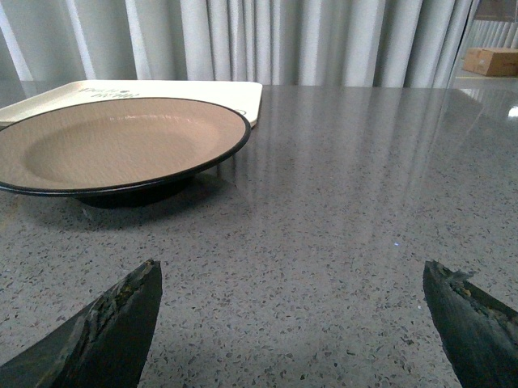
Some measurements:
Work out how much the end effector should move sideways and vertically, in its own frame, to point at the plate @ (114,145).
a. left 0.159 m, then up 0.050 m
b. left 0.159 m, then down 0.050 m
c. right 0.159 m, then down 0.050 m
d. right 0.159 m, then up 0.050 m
b
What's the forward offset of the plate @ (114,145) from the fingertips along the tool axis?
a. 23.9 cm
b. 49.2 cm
a
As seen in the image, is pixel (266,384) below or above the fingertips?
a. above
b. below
b
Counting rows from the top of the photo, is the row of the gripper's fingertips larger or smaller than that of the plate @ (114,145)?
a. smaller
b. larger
b
